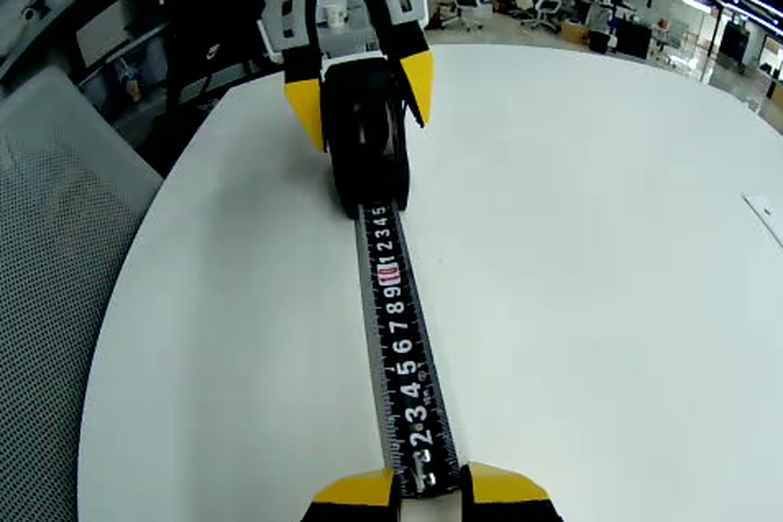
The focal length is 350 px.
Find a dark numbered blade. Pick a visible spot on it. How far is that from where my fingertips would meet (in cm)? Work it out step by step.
Where the fingertips would meet: pixel (430, 465), depth: about 12.5 cm
Dark numbered blade: pixel (412, 412), depth: about 12.8 cm
Forward = object depth - fingertip depth = 12.8 - 12.5 = 0.3 cm
Right of the fingertips: about -0.7 cm
Down from the fingertips: about -2.2 cm
Total distance = sqrt(forward^2 + right^2 + down^2) = sqrt(0.3^2 + (-0.7)^2 + (-2.2)^2) = 2.3 cm
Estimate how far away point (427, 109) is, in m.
0.192
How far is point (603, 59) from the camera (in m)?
0.468
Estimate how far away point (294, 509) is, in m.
0.118
